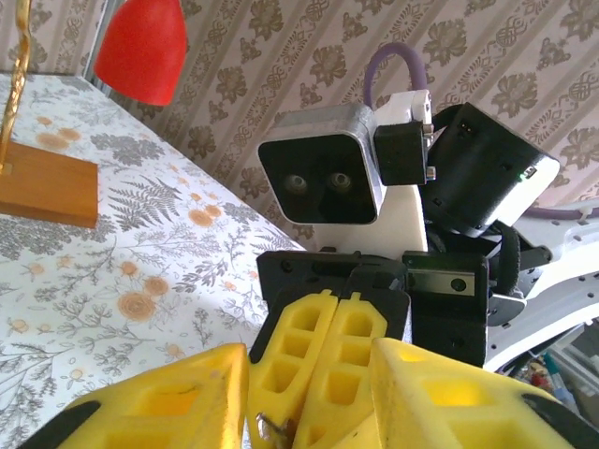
- In this picture, how far from the camera is the point at [491, 112]?
- roughly 599 mm
- Tell me the distance from the viewpoint to the point at [582, 384].
- roughly 1000 mm
- Is the point at [65, 157] out past 800 mm from the camera?
- no
- From where this photo was taken, how far away is the point at [321, 139]?
- roughly 124 mm
- Is the point at [156, 335] at less than 1000 mm from the camera?
- yes
- The point at [460, 118] is how far from the point at [321, 139]?
- roughly 116 mm
- Report the depth value at the point at [460, 118].
- roughly 201 mm
- For this image, determine the depth of the point at [455, 219].
- roughly 204 mm
